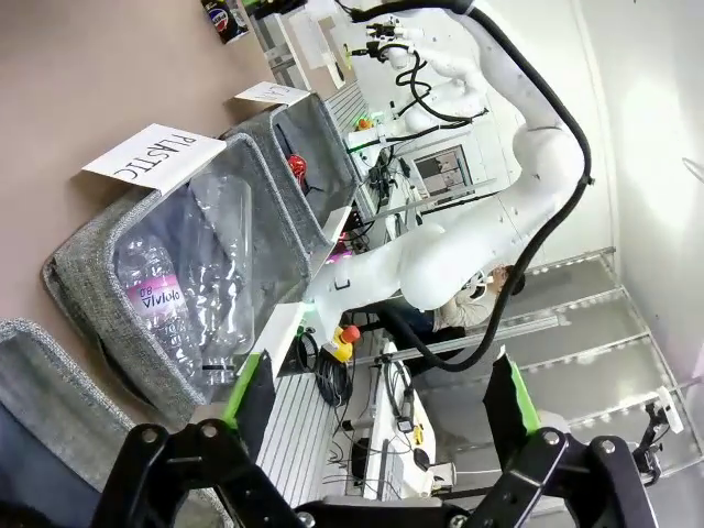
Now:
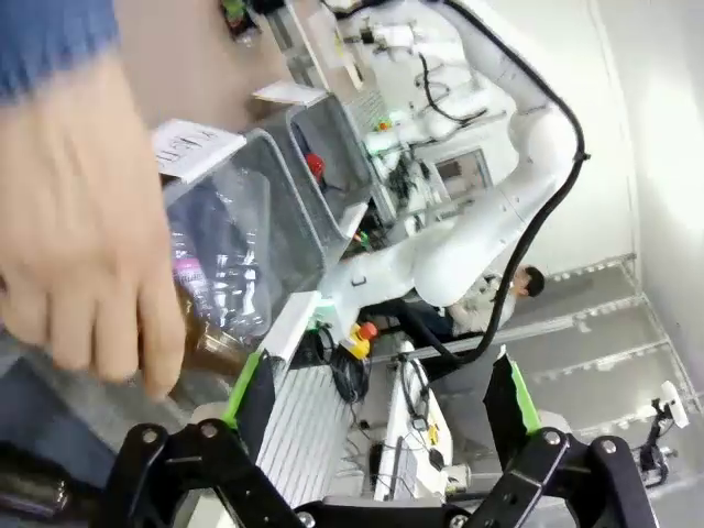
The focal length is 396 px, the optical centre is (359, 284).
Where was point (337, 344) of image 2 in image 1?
[320, 349]
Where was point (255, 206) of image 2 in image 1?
[236, 212]
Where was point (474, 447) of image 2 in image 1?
[455, 441]
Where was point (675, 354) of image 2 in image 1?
[656, 346]
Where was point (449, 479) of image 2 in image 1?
[434, 478]
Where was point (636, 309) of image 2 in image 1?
[616, 302]
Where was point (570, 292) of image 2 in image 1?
[548, 285]
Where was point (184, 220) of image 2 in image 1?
[160, 231]
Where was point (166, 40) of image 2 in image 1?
[143, 38]
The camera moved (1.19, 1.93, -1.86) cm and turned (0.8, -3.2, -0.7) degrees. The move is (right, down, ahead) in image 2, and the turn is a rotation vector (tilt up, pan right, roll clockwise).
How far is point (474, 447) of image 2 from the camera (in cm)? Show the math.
Match in image 1: (455, 441)
Lens distortion: too large to triangulate
Estimated depth ≈ 280.7 cm
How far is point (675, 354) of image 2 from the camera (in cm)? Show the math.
Match in image 1: (656, 346)
Lens distortion: too large to triangulate
Estimated depth ≈ 244.1 cm
